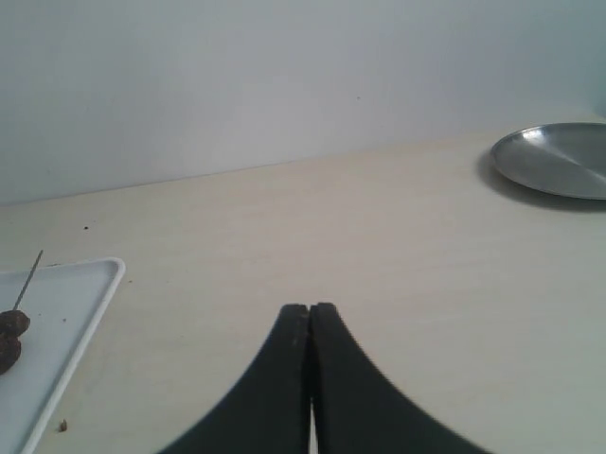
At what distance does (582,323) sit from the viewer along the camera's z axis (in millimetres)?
345

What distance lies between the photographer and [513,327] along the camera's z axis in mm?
350

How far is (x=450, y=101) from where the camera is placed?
647mm

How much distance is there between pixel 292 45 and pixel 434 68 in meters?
0.19

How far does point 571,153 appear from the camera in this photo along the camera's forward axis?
0.58m

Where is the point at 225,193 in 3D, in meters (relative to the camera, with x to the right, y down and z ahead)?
(-0.101, -0.020, 0.624)

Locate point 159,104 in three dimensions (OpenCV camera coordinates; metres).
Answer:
(-0.190, -0.139, 0.628)

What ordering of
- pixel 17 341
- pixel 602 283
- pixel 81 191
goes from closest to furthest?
pixel 602 283 < pixel 17 341 < pixel 81 191

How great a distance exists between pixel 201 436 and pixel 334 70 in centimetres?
59.1

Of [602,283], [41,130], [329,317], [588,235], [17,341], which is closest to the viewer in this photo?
[329,317]

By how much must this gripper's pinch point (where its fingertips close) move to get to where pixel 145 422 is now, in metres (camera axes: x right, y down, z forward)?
(-0.110, 0.116, 0.208)

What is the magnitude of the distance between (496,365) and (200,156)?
486 mm

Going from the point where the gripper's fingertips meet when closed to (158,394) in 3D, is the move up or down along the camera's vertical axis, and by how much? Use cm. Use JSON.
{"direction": "down", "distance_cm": 10.4}

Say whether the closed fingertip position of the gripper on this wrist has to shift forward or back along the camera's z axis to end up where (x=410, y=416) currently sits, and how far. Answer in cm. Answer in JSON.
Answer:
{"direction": "back", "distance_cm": 5.1}

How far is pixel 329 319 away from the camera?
106 mm

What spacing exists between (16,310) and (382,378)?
0.45m

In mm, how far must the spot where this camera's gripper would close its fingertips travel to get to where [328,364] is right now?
34

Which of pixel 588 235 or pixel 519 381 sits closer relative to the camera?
pixel 519 381

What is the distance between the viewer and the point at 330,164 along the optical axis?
2.164 ft

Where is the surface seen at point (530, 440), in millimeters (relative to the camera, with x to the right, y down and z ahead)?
(134, 136, 275)

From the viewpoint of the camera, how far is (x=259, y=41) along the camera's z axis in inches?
23.14

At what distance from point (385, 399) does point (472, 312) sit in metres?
0.32

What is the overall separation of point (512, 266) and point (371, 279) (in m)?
0.12

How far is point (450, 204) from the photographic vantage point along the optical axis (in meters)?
0.52

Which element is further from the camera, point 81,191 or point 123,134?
point 81,191

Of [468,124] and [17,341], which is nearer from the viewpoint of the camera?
[17,341]

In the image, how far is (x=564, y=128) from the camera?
0.61m
